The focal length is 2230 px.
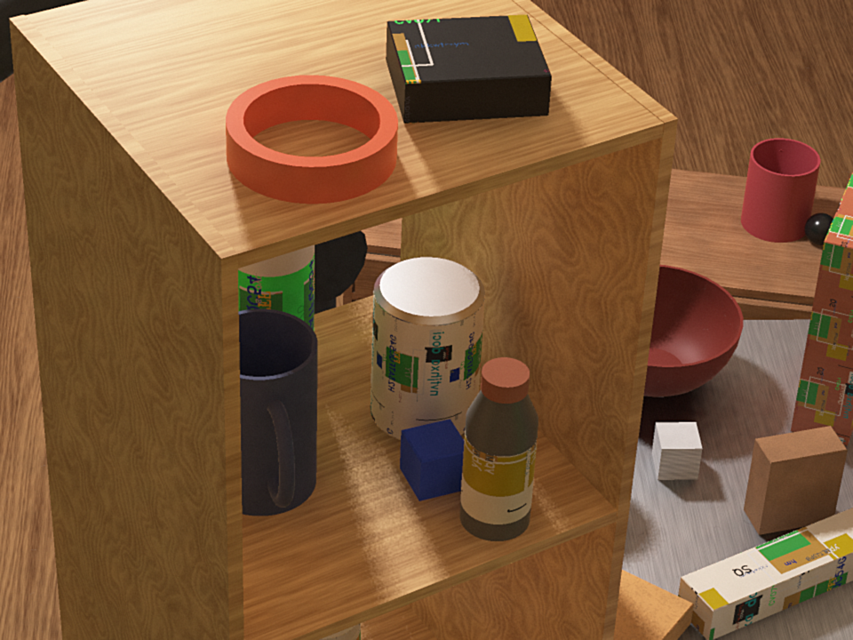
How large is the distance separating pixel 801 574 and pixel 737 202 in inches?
49.40

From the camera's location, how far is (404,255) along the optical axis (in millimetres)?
1641

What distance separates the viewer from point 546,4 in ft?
14.074

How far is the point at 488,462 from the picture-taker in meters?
1.408

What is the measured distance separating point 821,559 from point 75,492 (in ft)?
2.146

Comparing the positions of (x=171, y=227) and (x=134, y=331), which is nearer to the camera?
(x=171, y=227)

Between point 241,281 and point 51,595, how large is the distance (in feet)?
5.180

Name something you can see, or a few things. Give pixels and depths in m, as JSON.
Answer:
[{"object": "mug", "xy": [277, 411], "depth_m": 1.389}, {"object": "can", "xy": [426, 344], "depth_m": 1.463}]

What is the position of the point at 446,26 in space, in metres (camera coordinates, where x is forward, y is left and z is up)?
(1.317, -0.012, 0.173)

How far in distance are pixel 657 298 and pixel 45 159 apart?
2.897ft

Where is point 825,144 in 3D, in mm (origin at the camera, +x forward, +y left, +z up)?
(3928, -701, 309)

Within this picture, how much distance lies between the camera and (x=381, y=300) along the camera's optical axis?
57.84 inches

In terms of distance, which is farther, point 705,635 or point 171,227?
point 705,635

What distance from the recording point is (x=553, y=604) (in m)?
1.597

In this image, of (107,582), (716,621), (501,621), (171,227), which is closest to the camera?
(171,227)

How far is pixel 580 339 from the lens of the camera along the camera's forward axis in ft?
4.759

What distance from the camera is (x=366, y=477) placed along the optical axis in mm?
1491

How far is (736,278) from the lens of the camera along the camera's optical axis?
113.64 inches
